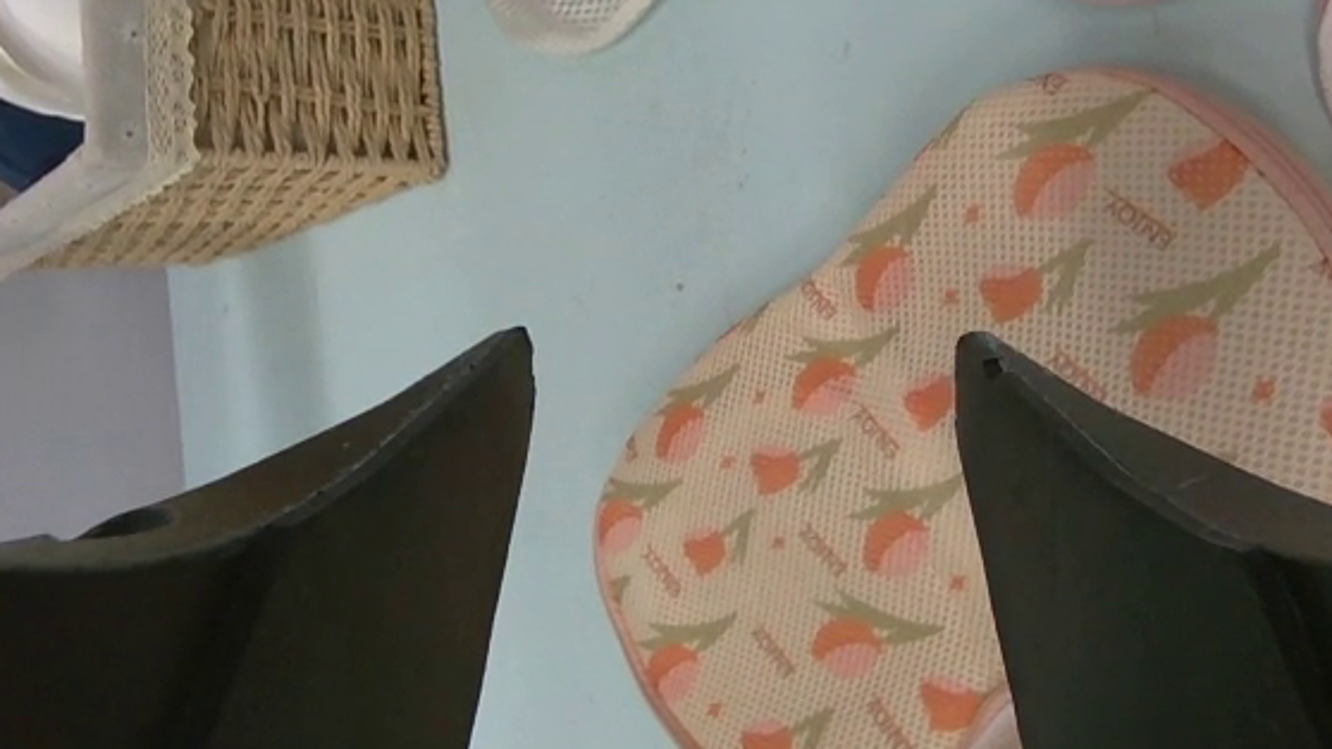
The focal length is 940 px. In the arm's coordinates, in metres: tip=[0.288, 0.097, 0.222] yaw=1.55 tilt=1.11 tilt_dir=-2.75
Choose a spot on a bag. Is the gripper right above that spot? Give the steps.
Bag: at (1111, 220)
Going straight down, the gripper lands at: (1100, 331)
Error right in the image ≈ 0.005 m
Error up in the image ≈ 0.032 m
Image right, in the arm's axes = (cos(yaw), sin(yaw)) = (cos(1.55), sin(1.55)) = (0.021, 1.000)
Image up, in the arm's axes = (-sin(yaw), cos(yaw)) = (-1.000, 0.021)
Move = error right * image right + error up * image up = 0.005 * (0.021, 1.000) + 0.032 * (-1.000, 0.021) = (-0.032, 0.006) m
New position = tip + move = (0.288, 0.097) + (-0.032, 0.006) = (0.256, 0.103) m
Length of the move = sqrt((-0.032)^2 + 0.006^2) = 0.033 m
Lined up (within 0.02 m)? 0.033 >= 0.02, so no
